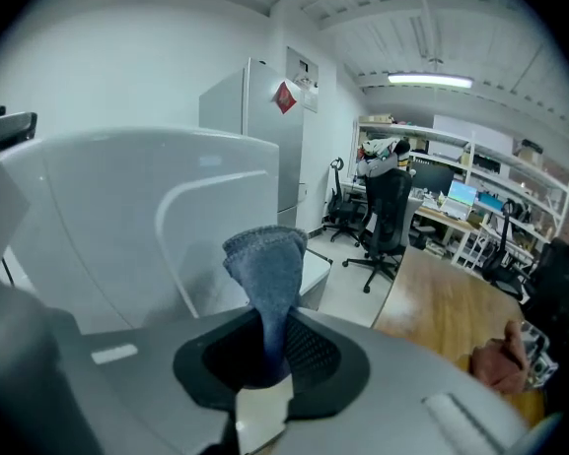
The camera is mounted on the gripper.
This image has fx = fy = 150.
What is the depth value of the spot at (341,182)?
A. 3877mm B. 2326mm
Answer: B
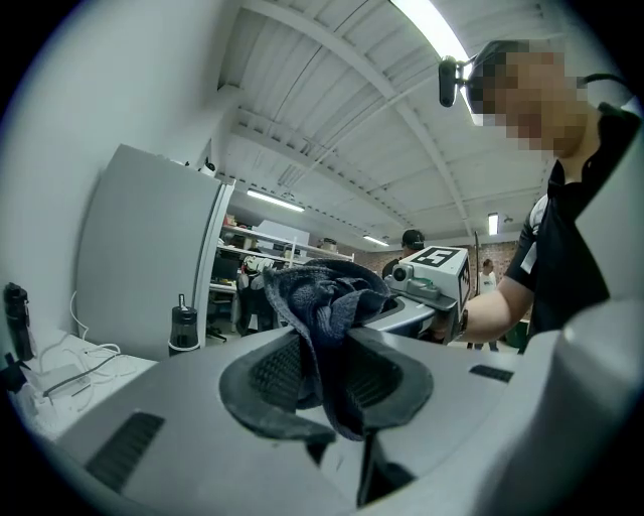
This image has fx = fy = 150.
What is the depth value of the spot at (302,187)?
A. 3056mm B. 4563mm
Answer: A
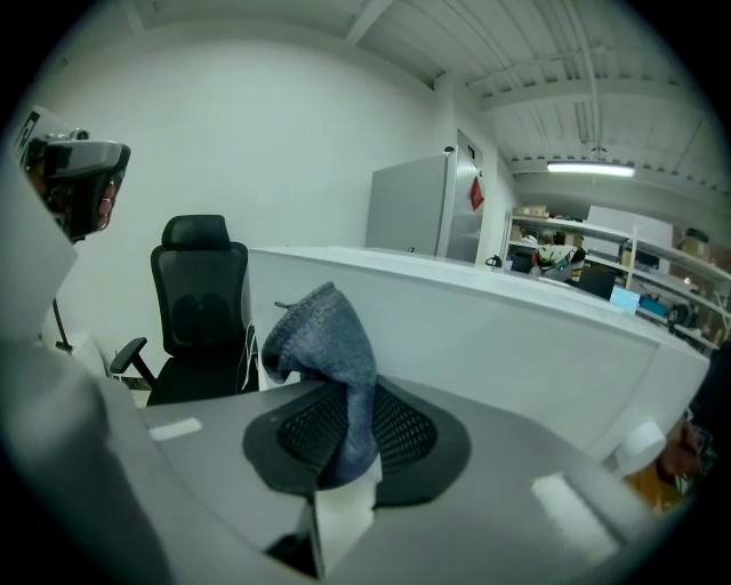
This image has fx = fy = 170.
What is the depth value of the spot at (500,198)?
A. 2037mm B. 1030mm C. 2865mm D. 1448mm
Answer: A
